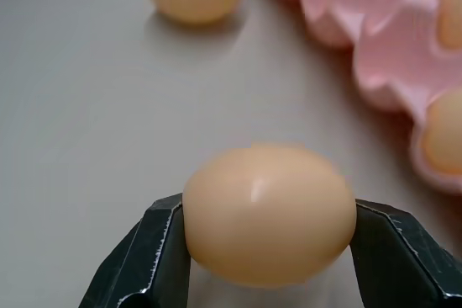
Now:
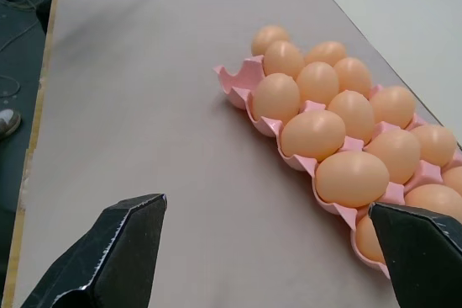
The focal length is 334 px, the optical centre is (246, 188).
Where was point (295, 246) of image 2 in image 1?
hidden
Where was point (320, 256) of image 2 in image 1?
hidden
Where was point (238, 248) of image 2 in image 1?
hidden
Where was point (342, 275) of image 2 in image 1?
hidden
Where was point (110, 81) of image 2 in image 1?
out of view
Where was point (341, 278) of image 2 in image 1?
hidden
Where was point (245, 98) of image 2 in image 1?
out of view
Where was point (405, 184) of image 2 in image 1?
out of view
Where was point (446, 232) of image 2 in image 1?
on the gripper
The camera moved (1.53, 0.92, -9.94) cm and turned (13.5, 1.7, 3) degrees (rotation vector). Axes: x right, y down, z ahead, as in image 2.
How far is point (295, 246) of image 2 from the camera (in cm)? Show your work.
Same point in image 1: hidden, so can't triangulate
Depth by eye ≈ 23.1 cm
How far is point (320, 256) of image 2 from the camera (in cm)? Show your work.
Same point in image 1: hidden, so can't triangulate
Depth by eye ≈ 22.9 cm
